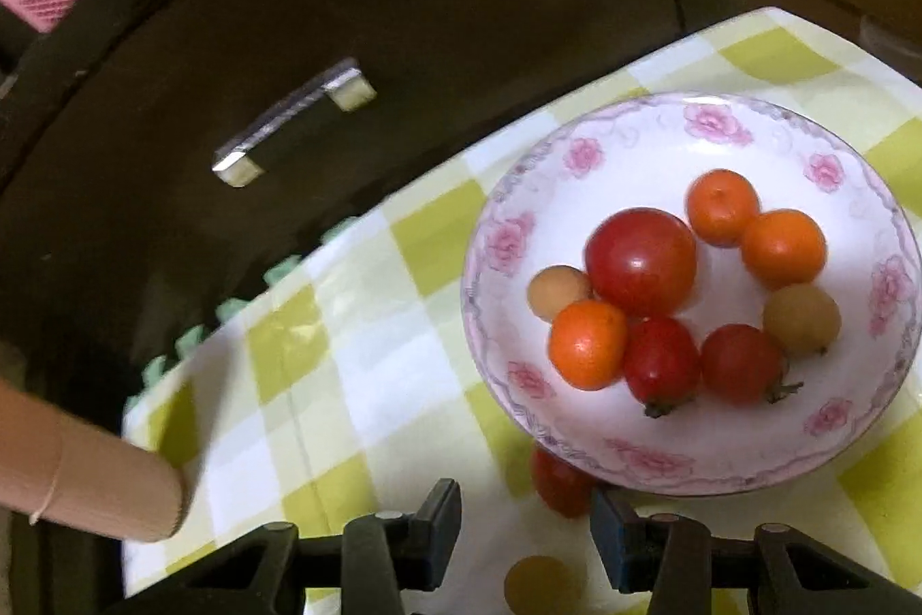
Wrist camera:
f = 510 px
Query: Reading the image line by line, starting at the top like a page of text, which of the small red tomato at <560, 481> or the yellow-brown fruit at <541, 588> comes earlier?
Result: the small red tomato
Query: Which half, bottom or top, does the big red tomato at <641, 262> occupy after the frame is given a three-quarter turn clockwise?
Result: top
